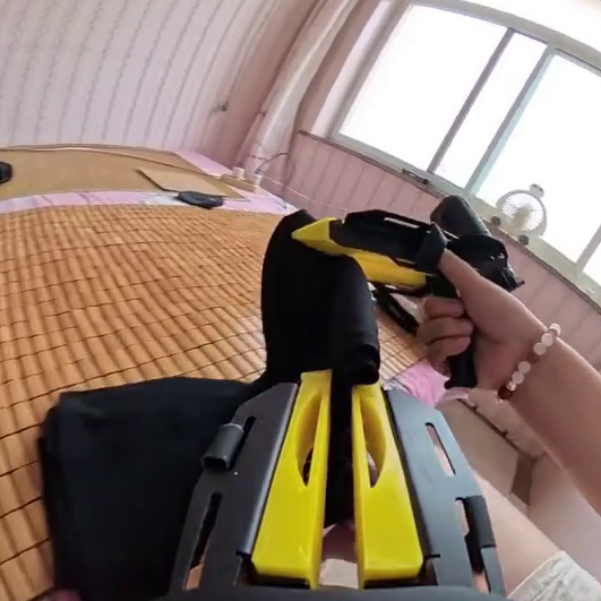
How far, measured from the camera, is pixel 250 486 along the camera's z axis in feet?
0.229

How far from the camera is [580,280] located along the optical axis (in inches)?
53.63

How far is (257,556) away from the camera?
0.174 feet

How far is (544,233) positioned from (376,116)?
55.24 inches

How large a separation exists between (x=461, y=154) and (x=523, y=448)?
1.916m

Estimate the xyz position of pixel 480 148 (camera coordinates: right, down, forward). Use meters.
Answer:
(1.066, -1.009, 1.712)

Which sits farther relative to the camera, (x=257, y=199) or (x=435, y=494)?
(x=257, y=199)

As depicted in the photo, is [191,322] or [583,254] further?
[583,254]

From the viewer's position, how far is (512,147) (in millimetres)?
1569

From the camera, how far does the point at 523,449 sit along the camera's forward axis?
4.905 ft

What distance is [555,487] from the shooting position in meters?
1.051

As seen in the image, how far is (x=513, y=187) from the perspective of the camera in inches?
63.07

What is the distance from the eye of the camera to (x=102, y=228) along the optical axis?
77.5 cm

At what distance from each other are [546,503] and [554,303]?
40.65 inches

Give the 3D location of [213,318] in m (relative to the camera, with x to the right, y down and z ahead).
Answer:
(-0.166, 0.030, 0.602)

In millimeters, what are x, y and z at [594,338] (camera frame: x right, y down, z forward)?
(1501, 113, 1183)

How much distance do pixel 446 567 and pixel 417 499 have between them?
0.063ft

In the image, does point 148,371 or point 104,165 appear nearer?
point 148,371

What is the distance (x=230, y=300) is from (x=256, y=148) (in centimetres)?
190.4

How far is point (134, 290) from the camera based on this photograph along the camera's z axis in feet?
1.965

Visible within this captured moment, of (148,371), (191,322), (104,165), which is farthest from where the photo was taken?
(104,165)

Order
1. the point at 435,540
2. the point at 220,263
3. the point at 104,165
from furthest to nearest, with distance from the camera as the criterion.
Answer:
the point at 104,165, the point at 220,263, the point at 435,540

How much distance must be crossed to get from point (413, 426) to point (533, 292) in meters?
1.742
